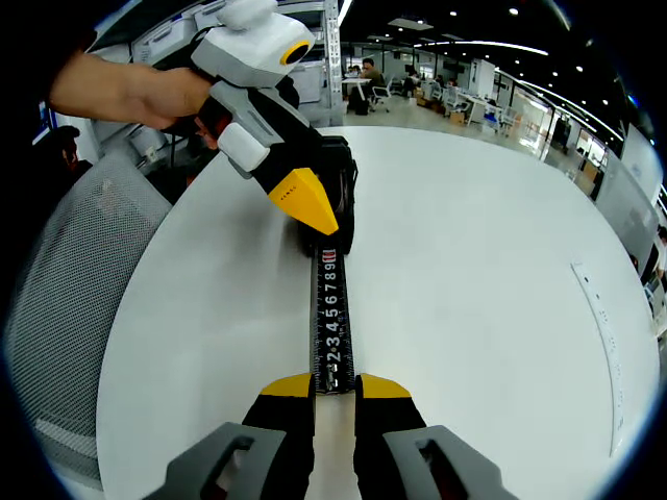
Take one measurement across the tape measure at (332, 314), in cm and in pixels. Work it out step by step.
Real size ≈ 2.2 cm
Endpoints: (312, 314), (348, 314)
Size in pixels = 348 - 312 = 36 px
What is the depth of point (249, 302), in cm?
16.1
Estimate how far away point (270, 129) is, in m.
0.131
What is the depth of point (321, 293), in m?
0.141
